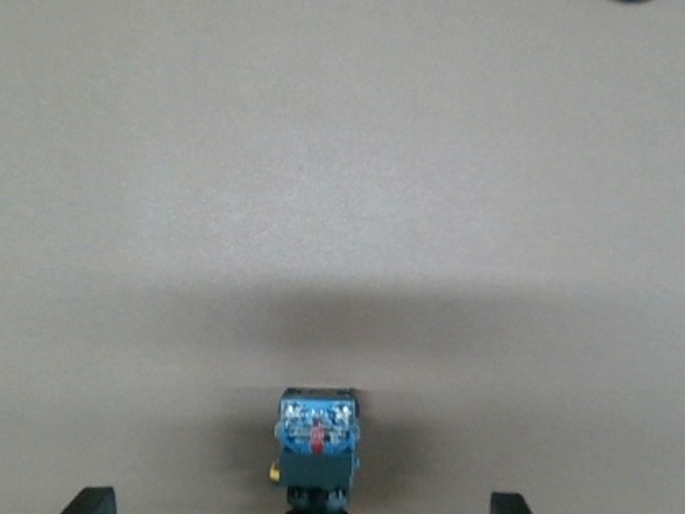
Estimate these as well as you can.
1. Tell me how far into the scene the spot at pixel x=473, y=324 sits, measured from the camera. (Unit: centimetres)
about 29.7 centimetres
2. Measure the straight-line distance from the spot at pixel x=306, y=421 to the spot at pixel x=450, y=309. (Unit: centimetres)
about 8.5 centimetres
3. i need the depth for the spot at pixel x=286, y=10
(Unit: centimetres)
about 29.7 centimetres
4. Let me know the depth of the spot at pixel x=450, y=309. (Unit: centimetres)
about 29.7 centimetres
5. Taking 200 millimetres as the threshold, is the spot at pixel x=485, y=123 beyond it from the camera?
yes
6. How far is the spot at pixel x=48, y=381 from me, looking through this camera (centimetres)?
about 29.8 centimetres
